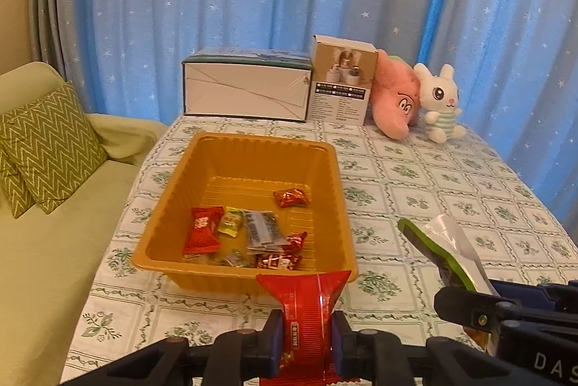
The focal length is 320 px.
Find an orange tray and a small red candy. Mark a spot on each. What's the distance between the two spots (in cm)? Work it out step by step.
Orange tray: pixel (229, 171), depth ≈ 48.9 cm
Small red candy: pixel (292, 196), depth ≈ 45.7 cm
Gap across the image ≈ 11.0 cm
Depth gap = 48.9 - 45.7 = 3.2 cm
Distance = √(gap across the image² + depth gap²) = √(11.0² + 3.2²) = 11.5 cm
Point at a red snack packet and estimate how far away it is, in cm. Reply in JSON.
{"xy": [308, 298], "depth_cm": 15.0}
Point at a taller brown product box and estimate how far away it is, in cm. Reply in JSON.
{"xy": [342, 63], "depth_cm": 61.5}
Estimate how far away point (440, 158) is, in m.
0.651
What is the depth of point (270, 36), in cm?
88.1
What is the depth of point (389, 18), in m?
0.722
